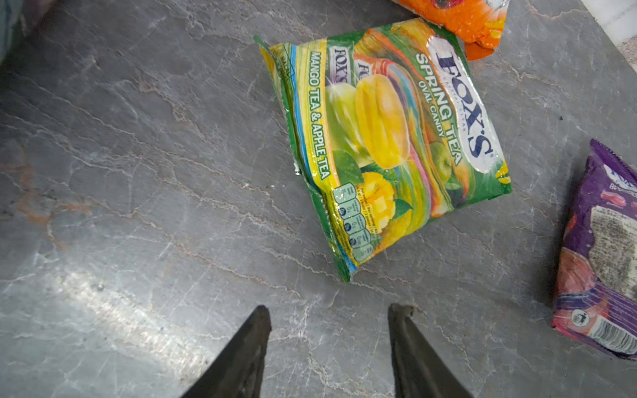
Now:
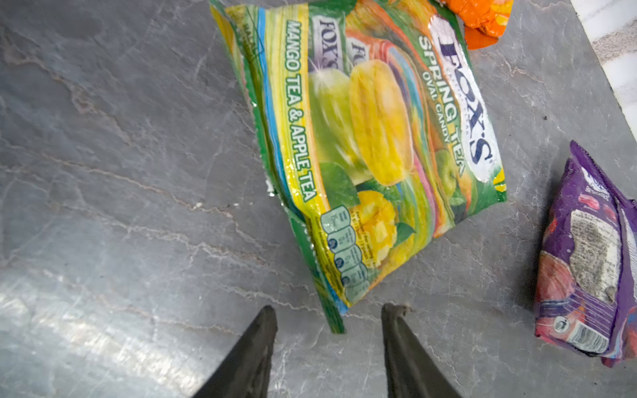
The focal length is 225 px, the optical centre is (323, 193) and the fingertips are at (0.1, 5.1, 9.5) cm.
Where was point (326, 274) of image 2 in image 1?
[338, 236]
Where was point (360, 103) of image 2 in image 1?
[364, 107]
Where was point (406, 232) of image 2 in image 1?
[404, 207]
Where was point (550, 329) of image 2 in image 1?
[567, 322]
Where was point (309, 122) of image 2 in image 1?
[325, 121]
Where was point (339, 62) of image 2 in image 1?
[348, 78]
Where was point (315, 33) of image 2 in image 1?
[331, 59]
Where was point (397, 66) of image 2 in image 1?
[396, 78]
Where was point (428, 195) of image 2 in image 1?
[423, 178]
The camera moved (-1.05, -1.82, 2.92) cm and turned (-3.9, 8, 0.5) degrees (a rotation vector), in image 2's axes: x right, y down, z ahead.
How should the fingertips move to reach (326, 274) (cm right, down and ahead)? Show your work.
Same point in image 1: (338, 236)
Lens distortion: small
With the camera's turn undone = (338, 236) rotated by (3.9, -8, -0.5) degrees = (307, 220)
Parallax in y = 220 - 274 = -54 px
Pixels from centre = 220 - 193 = 27 px
Depth = (focal length * move down - pixels from centre * move ahead) / parallax = (225 * (-1.82) - 27 * 2.92) / (-54) = (-409.5 - 78.84) / (-54) = -488.34 / (-54) = 9.0 cm
Right of the camera ≈ 0.1 cm
Down from the camera ≈ 3.1 cm
From the fingertips = (right, down, depth) - fingertips = (0.1, 3.1, 9.0) - (0.1, 5.1, 9.5) = (0.0, -2.0, -0.5) cm
Would closing now pinch that exact spot? no
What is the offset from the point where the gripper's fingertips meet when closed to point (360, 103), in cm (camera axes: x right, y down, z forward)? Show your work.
Same point in image 1: (364, 107)
Lens distortion: small
With the camera's turn undone = (364, 107) rotated by (3.9, -8, -0.5) degrees = (332, 90)
Parallax in x = 332 - 360 = -28 px
Pixels from centre = 332 - 323 = 9 px
Depth = (focal length * move right - pixels from centre * move ahead) / parallax = (225 * (-1.05) - 9 * 2.92) / (-28) = (-236.25 - 26.28) / (-28) = -262.53 / (-28) = 9.4 cm
Right of the camera ≈ 1.5 cm
Down from the camera ≈ -3.5 cm
From the fingertips = (right, down, depth) - fingertips = (1.5, -3.5, 9.4) - (0.1, 5.1, 9.5) = (1.4, -8.6, -0.1) cm
Would closing now pinch that exact spot? no
